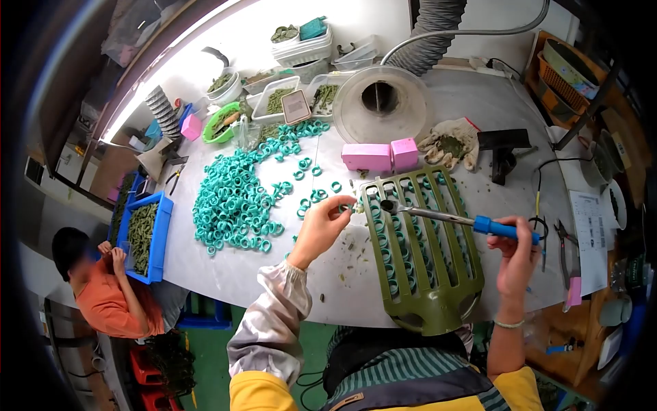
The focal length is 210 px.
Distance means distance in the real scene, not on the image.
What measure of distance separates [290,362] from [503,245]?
0.39 metres

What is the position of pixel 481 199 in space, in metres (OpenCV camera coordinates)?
(0.337, -0.039, 0.414)

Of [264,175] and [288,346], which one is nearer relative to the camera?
[288,346]

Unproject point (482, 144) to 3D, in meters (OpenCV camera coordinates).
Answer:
(0.349, -0.172, 0.402)

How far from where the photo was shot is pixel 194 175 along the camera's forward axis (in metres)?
0.70

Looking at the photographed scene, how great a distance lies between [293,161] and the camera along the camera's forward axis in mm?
572

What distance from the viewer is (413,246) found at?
0.38 m

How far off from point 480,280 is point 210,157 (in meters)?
0.93

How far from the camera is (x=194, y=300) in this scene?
4.508 ft

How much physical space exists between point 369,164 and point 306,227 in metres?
0.24

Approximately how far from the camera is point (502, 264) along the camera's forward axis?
0.26 m

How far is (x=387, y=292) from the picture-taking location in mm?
366

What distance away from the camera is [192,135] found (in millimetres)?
753

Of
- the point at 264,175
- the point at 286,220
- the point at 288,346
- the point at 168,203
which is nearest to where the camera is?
the point at 288,346

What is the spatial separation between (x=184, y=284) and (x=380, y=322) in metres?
0.62

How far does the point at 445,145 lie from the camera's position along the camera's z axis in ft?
1.53

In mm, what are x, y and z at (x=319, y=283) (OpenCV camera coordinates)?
(-43, 149, 447)

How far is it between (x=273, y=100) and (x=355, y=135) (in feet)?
1.42

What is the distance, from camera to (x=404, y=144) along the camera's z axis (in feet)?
1.40

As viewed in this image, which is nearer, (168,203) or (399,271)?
(399,271)

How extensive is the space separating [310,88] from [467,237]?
65.3 centimetres

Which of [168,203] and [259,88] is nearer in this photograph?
[168,203]

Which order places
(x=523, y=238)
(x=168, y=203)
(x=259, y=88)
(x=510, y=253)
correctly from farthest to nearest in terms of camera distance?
1. (x=259, y=88)
2. (x=168, y=203)
3. (x=510, y=253)
4. (x=523, y=238)
